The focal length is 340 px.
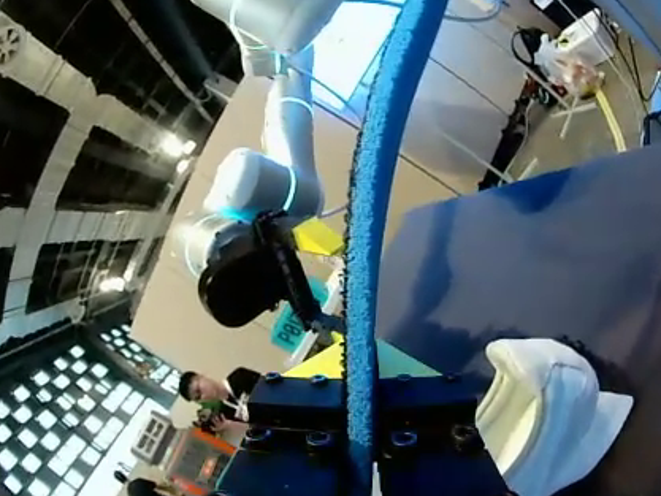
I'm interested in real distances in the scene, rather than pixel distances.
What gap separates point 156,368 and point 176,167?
14.269ft

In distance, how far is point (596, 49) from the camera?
4.139 feet

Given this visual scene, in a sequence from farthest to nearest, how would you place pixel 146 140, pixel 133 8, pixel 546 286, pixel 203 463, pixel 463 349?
pixel 146 140
pixel 133 8
pixel 203 463
pixel 463 349
pixel 546 286

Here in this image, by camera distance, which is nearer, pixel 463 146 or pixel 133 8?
pixel 463 146

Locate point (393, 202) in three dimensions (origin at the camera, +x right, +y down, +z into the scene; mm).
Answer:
(424, -306, 2205)

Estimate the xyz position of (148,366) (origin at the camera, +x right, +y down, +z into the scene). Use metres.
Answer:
(-4.002, 2.659, 6.233)

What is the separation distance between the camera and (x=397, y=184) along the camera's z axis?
7.174ft

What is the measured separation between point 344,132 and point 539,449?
2134 millimetres

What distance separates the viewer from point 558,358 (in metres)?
0.169

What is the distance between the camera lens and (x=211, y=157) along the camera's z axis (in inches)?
84.67

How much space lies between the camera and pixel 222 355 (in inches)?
98.40

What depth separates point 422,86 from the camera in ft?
6.939

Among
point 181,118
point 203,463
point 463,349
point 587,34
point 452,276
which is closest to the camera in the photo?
point 463,349

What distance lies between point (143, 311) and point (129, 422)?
15.104 feet

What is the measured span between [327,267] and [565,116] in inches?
74.75

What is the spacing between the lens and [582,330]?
239 millimetres

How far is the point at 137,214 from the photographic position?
6.198 m

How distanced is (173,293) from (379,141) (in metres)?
2.684

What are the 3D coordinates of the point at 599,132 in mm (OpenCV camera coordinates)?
(1378, -565, 1231)

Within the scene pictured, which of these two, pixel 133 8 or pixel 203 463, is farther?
pixel 133 8

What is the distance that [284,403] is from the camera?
77 millimetres

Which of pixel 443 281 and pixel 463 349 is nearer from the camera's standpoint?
pixel 463 349

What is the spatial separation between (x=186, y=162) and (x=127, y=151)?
1.341m
